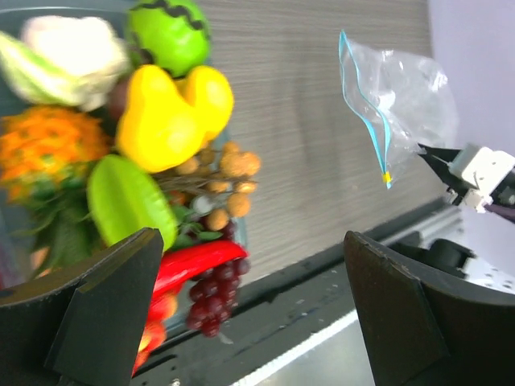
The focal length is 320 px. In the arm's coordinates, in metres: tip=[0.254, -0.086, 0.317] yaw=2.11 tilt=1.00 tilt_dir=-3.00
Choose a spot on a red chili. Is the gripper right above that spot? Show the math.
Red chili: at (187, 263)
Going straight down, the gripper lands at: (162, 216)
Gap right in the picture ~ 0.029 m
Gap up in the picture ~ -0.047 m
Picture right, in the arm's axes = (cos(yaw), sin(yaw)) = (cos(2.11), sin(2.11)) = (-0.513, 0.858)
Picture up, in the arm's axes = (-sin(yaw), cos(yaw)) = (-0.858, -0.513)
Move = gap right * picture right + gap up * picture up = 0.029 * (-0.513, 0.858) + (-0.047) * (-0.858, -0.513) = (0.025, 0.049) m
Target = tip + move = (0.254, -0.086) + (0.025, 0.049) = (0.279, -0.037) m
Distance to move = sqrt(0.025**2 + 0.049**2) = 0.055 m
Lined up (within 0.02 m)? 0.055 >= 0.02, so no
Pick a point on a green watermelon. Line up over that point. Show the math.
Green watermelon: at (166, 31)
Going straight down, the gripper lands at: (162, 216)
Gap right in the picture ~ 0.004 m
Gap up in the picture ~ 0.168 m
Picture right, in the arm's axes = (cos(yaw), sin(yaw)) = (cos(2.11), sin(2.11)) = (-0.513, 0.858)
Picture up, in the arm's axes = (-sin(yaw), cos(yaw)) = (-0.858, -0.513)
Move = gap right * picture right + gap up * picture up = 0.004 * (-0.513, 0.858) + 0.168 * (-0.858, -0.513) = (-0.146, -0.083) m
Target = tip + move = (0.254, -0.086) + (-0.146, -0.083) = (0.108, -0.169) m
Distance to move = sqrt((-0.146)**2 + (-0.083)**2) = 0.168 m
Lined up before moving (within 0.02 m)? 0.168 >= 0.02, so no
